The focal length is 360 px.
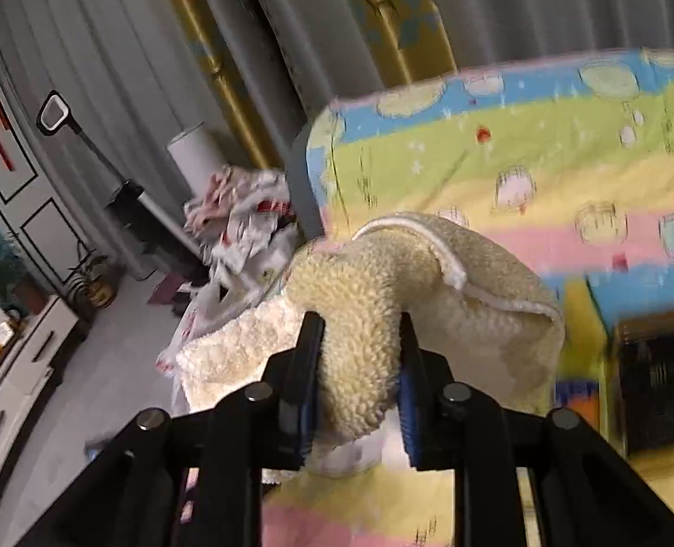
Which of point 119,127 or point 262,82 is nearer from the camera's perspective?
point 262,82

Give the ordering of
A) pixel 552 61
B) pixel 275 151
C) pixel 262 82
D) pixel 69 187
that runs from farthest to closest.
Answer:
pixel 69 187 → pixel 275 151 → pixel 262 82 → pixel 552 61

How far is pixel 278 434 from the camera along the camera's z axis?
0.244ft

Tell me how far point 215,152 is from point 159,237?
1.382 ft

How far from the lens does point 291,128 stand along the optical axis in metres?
1.069

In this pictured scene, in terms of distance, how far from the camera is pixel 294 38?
0.869 metres

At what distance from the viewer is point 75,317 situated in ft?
5.563

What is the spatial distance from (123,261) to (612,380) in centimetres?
236.5

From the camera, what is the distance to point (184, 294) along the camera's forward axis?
1468 millimetres

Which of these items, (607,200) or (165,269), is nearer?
(607,200)

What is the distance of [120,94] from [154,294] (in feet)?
3.426

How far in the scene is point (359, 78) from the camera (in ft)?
3.097

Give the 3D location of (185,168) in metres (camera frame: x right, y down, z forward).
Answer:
(-0.509, -0.338, 1.087)

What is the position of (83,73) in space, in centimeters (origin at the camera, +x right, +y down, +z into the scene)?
(-116.3, -84.3, 112.4)

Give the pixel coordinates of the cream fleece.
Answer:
(405, 301)

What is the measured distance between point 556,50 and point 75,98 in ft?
6.287

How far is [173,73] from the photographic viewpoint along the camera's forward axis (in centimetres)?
106.9

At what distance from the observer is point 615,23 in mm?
546
